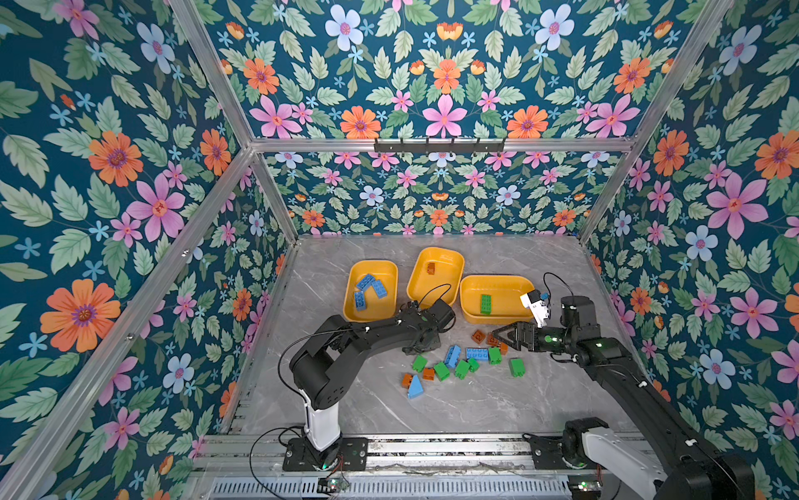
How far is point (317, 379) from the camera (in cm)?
48.1
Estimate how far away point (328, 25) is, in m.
0.718
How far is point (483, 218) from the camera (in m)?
1.197
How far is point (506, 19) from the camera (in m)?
0.712
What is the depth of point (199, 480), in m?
0.729
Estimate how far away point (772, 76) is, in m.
0.594
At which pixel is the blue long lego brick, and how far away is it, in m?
(369, 278), 1.064 m
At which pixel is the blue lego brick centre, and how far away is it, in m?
(452, 351), 0.890 m
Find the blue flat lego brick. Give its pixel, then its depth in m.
(480, 353), 0.902 m
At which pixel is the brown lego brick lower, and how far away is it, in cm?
(429, 373), 86.9 cm
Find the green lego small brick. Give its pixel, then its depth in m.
(462, 367), 0.867 m
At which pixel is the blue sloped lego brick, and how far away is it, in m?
(415, 390), 0.824 m
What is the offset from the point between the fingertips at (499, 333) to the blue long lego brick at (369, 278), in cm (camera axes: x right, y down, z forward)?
-38.4, -12.7, 28.4
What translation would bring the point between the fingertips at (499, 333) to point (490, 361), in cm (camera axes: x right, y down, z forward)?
0.0, 10.3, 10.7
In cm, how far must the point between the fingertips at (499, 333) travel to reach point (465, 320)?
20.1
